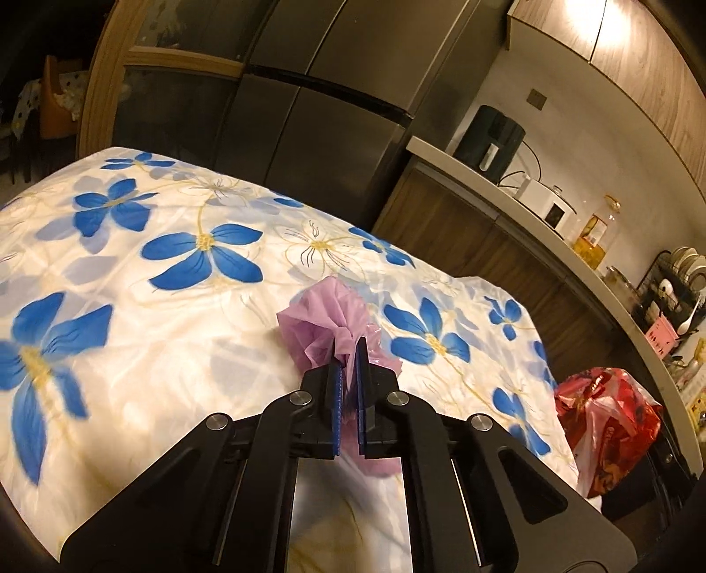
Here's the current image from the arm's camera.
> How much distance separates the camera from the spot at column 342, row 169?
about 715 mm
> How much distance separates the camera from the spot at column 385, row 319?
about 218 mm
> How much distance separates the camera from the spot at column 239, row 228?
about 226 mm
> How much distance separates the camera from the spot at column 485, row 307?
about 377 mm
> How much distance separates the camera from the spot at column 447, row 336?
about 241 mm
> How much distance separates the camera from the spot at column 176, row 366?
about 111 mm
